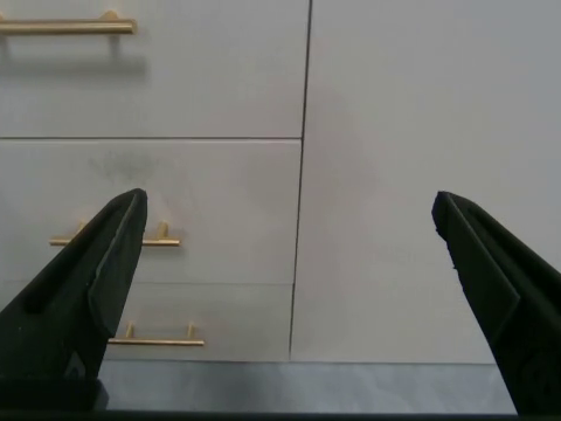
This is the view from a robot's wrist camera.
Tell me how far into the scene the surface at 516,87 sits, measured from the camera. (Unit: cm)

32.4

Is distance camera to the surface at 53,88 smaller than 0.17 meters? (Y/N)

N

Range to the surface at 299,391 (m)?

0.717

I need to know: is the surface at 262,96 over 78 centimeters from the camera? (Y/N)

N

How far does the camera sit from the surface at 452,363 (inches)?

29.4

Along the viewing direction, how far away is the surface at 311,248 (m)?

0.471

